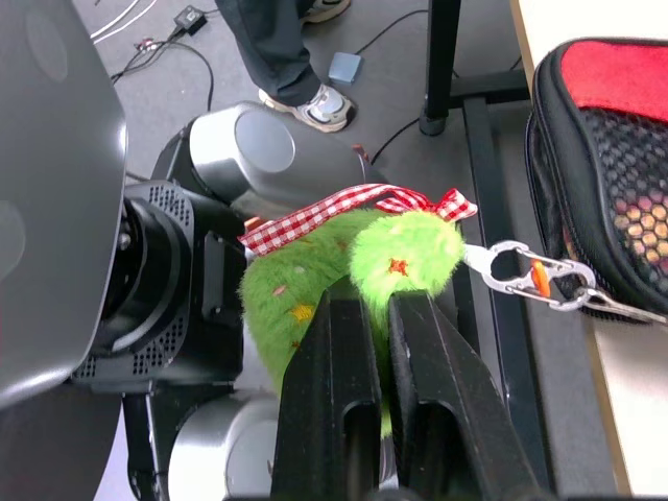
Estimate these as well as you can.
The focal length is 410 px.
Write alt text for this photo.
A black gripper holds a fuzzy green plush item attached by a clip beside a red and black pouch.
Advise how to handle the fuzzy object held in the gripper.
Grip it gently but firmly, since it is soft and squashes easily.
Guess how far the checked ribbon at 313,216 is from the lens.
The distance between the lens and the checked ribbon at 313,216 is 13.4cm.
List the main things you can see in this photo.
Green plush item, ribbon, clip, black gripper, pouch, robot parts, shoes, cables
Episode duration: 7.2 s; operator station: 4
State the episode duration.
The episode duration is 7.2 s.
